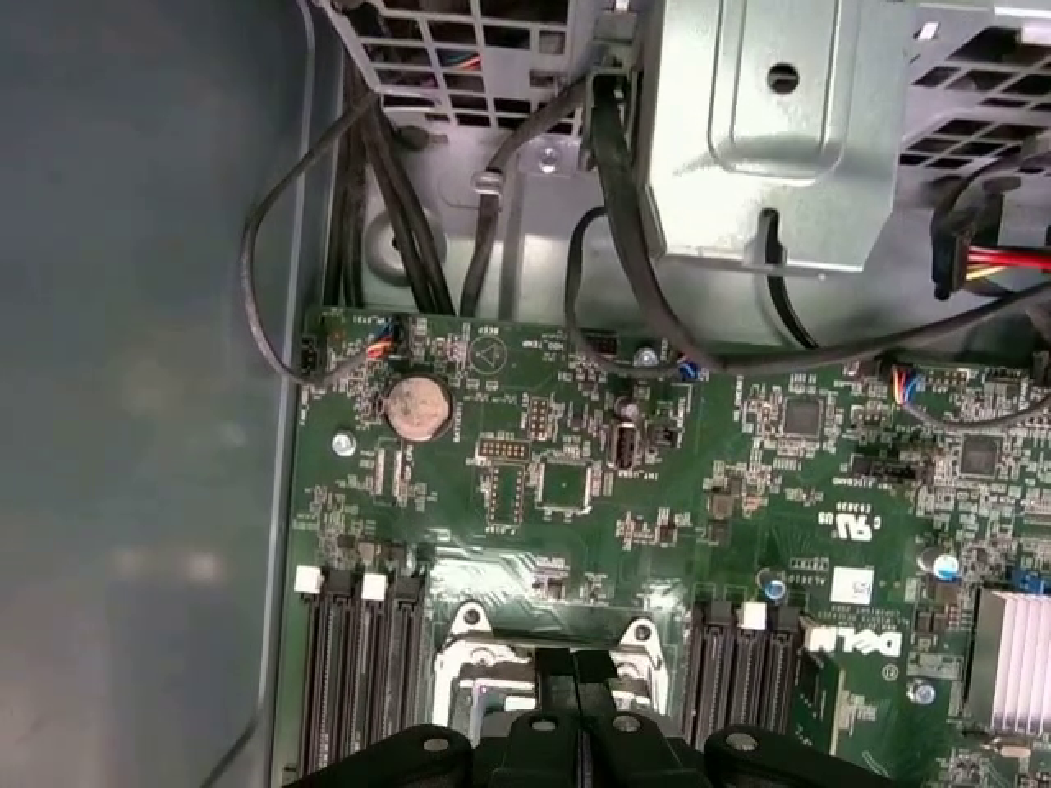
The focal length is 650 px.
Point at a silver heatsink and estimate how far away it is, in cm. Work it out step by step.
Pixel: (1009, 690)
Edge pixels: (1009, 593), (1009, 731)
Span in the image = 731 - 593 = 138 px
Actual span ≈ 4.5 cm
Depth = focal length * actual span / span in the image = 650 * 4.5 / 138 = 21.2 cm
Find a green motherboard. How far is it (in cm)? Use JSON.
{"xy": [542, 488], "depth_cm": 21.0}
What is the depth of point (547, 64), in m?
0.165
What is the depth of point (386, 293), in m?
0.225
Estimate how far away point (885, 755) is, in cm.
21.2
